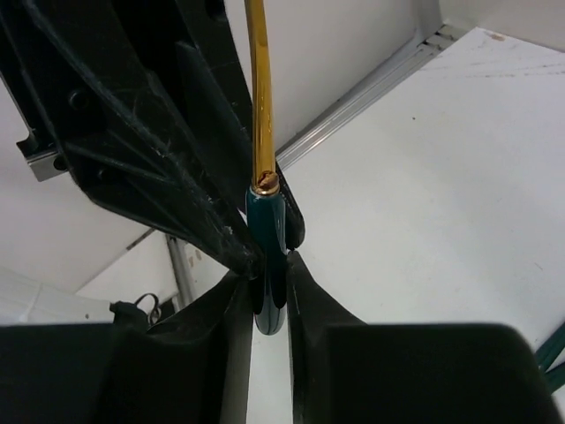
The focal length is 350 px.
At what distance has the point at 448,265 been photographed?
16.94 inches

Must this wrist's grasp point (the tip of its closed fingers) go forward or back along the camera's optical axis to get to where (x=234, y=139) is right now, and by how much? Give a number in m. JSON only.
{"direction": "back", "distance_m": 0.032}

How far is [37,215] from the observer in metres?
0.66

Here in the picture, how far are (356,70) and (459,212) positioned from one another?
1.426 feet

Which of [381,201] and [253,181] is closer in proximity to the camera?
[253,181]

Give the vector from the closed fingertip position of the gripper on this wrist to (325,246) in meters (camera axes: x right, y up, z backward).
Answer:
(0.068, -0.030, -0.385)

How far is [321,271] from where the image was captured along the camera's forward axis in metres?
0.51

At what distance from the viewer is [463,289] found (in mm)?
407

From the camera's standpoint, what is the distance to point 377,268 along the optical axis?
1.552 ft

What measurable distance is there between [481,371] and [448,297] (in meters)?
0.43

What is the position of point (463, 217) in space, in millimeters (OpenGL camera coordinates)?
(233, -4, -453)

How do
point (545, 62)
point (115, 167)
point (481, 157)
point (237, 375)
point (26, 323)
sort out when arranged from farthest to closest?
point (545, 62) → point (481, 157) → point (26, 323) → point (115, 167) → point (237, 375)

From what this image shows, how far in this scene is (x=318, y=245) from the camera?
541 millimetres

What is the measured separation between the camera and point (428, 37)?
27.35 inches

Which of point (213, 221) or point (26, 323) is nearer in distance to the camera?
point (213, 221)

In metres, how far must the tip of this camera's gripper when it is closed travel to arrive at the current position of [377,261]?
0.36

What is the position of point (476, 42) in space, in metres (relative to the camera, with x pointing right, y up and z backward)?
(0.339, 0.303, -0.609)

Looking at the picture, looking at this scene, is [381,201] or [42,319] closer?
[42,319]

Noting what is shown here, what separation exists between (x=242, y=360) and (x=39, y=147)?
0.360ft

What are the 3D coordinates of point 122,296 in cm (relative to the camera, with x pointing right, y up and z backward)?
(-33.0, -16.6, -70.6)

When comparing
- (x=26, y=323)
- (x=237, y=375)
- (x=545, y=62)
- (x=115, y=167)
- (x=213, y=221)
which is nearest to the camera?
(x=237, y=375)

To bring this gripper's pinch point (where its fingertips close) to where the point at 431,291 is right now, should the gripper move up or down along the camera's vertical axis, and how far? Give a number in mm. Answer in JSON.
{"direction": "down", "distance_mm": 75}

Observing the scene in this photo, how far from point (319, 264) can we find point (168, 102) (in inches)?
17.48

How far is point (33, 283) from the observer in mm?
395

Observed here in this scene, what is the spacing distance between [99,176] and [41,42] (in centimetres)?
4.7

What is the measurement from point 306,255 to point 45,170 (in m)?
0.43

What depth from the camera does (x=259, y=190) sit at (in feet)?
0.34
